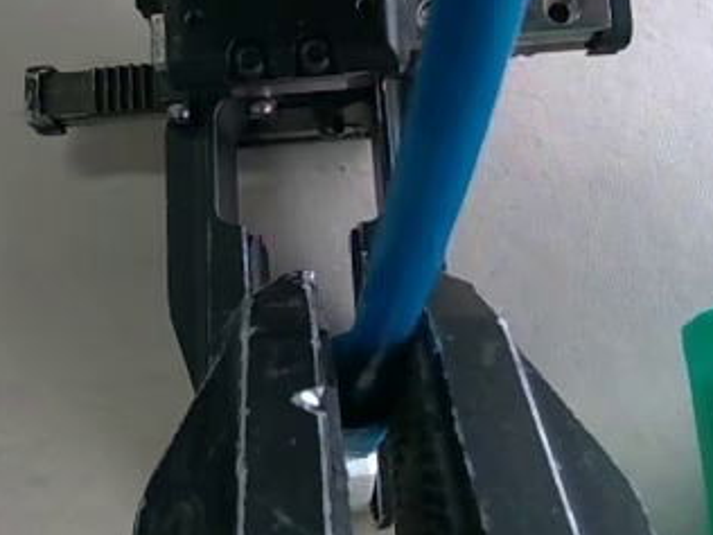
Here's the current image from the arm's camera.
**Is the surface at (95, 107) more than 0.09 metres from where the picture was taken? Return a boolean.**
True

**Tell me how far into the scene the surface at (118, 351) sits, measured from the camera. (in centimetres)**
17.2 centimetres.

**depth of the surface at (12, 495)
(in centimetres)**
16.2 centimetres.

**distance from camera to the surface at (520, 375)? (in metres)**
0.075 metres.

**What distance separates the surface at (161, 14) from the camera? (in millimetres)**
150 millimetres.

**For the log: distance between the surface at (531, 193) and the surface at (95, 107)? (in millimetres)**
90 millimetres.

